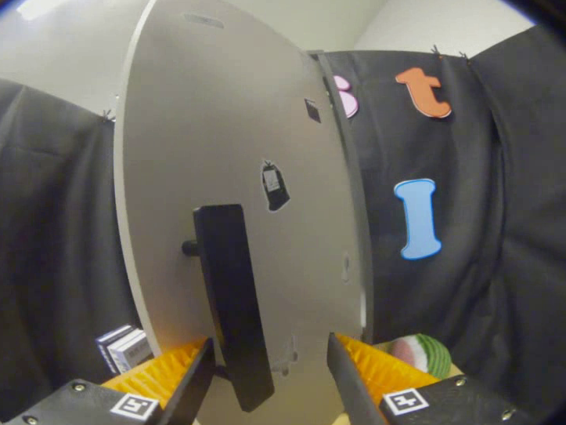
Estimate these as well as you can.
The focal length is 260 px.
Query: Give me the range from the camera to the spot at pixel (108, 401). Tell me briefly.
Result: The camera is 4.7 cm from the spot at pixel (108, 401).
Query: Give me the range from the camera to the spot at pixel (95, 132). Tell me briefly.
Result: Somewhere near 89.7 cm.
Query: Given 34 cm, is the spot at pixel (430, 340) nearer the camera than that? (yes/no)
Result: no
Query: Can you tell me whether the spot at pixel (94, 321) or the spot at pixel (84, 143) is closer to the camera? Tell me briefly.
Result: The spot at pixel (94, 321) is in front.
